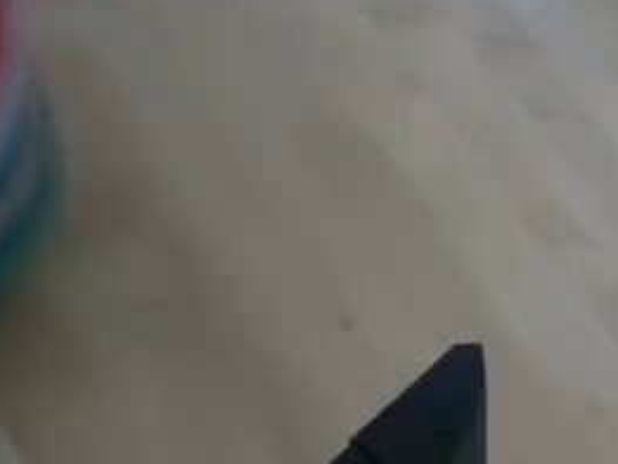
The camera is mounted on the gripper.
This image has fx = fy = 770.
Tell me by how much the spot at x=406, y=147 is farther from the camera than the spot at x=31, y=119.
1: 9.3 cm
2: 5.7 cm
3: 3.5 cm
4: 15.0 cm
1
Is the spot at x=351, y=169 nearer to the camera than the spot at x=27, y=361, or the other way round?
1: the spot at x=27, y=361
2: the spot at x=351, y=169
1
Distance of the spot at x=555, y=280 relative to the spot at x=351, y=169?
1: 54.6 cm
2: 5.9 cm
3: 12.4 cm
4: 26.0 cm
3
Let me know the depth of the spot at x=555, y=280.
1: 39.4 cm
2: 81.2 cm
1
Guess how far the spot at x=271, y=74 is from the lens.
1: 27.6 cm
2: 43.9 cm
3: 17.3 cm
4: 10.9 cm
2
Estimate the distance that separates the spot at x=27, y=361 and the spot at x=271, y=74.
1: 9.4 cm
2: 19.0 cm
2
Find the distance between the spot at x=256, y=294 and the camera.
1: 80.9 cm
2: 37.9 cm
2
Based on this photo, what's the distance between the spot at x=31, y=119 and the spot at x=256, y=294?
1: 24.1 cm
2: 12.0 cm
2
